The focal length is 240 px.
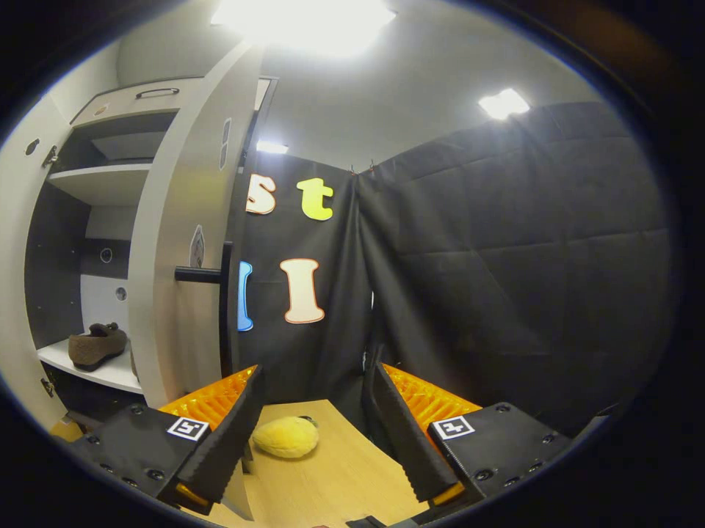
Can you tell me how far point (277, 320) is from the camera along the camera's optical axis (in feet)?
2.85

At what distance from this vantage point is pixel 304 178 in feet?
3.58

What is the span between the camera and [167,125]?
0.32m

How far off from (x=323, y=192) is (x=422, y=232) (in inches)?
21.78

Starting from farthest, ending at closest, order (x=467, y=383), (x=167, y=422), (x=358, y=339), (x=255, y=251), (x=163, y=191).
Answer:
(x=358, y=339) > (x=255, y=251) > (x=467, y=383) > (x=163, y=191) > (x=167, y=422)

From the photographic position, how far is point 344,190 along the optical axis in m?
1.22

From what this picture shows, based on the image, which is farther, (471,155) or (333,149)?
(333,149)

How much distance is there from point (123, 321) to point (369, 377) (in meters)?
1.06

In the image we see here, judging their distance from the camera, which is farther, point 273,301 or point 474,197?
point 273,301

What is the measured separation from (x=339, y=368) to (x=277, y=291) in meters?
0.52

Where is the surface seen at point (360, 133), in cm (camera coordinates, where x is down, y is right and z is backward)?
(-92.9, 8.4, -127.6)

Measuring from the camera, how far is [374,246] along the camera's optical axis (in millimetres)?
1120

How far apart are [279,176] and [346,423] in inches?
48.04

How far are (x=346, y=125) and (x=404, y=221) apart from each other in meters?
0.89

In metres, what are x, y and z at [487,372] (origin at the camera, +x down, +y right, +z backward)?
(0.380, 0.445, -0.583)

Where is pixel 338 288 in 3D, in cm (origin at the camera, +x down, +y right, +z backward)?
(12.7, -6.0, -106.4)

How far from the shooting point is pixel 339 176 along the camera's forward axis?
123.7cm

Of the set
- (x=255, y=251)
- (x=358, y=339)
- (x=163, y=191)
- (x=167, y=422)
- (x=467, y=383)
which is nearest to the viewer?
(x=167, y=422)

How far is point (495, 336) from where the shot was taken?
594mm

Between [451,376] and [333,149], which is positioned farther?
[333,149]

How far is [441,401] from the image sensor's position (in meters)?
0.09

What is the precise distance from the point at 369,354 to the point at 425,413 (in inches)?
42.62

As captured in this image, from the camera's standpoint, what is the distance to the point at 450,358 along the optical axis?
709 millimetres
